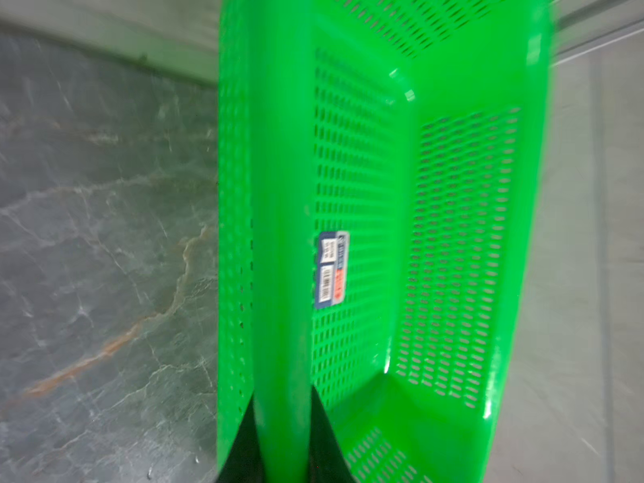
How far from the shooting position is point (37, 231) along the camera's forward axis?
11.9 cm

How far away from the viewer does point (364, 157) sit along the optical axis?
21.0cm

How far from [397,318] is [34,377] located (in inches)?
10.03

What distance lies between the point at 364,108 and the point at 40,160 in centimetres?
19.7

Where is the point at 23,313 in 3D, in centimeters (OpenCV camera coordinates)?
(-14.4, 3.2, 11.5)

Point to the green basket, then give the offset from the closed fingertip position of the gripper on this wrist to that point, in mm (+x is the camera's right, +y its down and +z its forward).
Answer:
(356, 209), offset (35, -73, 115)

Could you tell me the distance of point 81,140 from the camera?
132 millimetres

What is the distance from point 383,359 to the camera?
0.259 m

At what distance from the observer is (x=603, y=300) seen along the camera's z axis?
246mm

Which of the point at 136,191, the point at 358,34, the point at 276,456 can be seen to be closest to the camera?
the point at 276,456

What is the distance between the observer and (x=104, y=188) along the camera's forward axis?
5.47 inches

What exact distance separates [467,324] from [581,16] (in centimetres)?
22.3

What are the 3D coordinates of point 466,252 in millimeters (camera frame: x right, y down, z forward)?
(113, 8, 229)

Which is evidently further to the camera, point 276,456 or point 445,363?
point 445,363

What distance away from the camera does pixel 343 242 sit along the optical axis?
201mm

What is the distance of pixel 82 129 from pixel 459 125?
0.258 m

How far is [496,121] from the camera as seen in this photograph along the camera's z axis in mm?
215

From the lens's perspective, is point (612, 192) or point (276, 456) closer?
point (276, 456)
